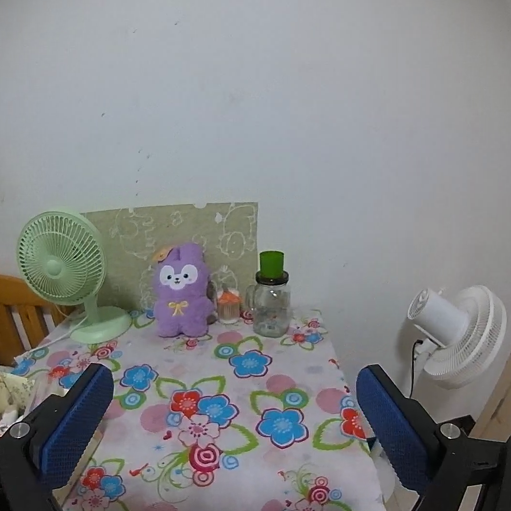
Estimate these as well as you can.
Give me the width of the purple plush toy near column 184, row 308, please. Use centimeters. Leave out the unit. 12.4
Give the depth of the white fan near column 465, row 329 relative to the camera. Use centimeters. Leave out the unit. 56.7
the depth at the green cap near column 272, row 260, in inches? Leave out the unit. 24.0
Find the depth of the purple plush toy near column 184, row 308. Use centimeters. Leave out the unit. 65.8
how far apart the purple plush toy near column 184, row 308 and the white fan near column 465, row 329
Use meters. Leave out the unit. 0.696
